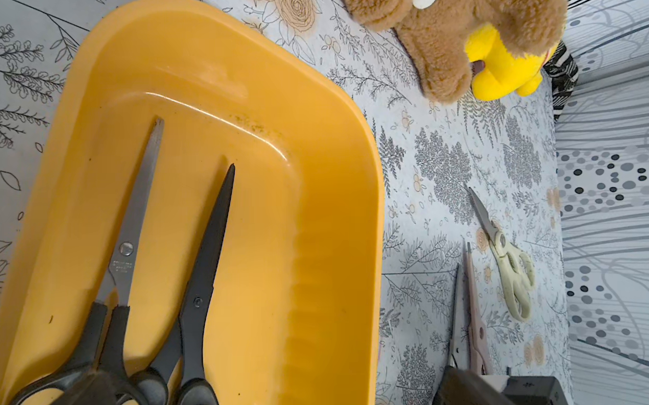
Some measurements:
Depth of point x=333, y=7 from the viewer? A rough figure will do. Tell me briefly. Around 0.30 meters.
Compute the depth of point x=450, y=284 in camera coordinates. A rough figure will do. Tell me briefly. Maybe 0.40 meters.
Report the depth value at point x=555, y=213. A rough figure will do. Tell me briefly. Roughly 0.68 meters from the viewpoint.
